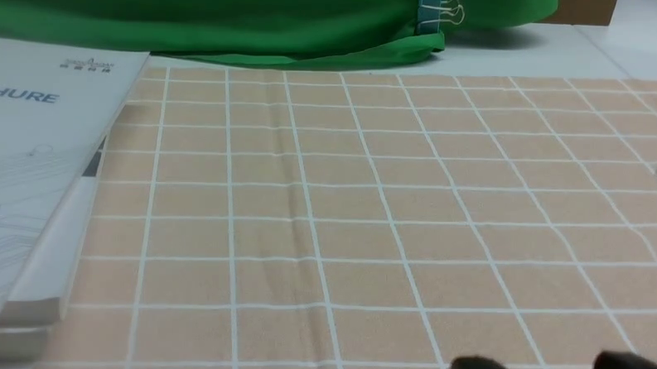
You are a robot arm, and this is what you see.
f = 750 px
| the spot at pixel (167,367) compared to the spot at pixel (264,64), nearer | The spot at pixel (167,367) |
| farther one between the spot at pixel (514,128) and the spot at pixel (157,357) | The spot at pixel (514,128) |
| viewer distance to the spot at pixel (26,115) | 15.3 inches |
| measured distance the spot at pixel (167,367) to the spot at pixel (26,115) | 7.2 inches |
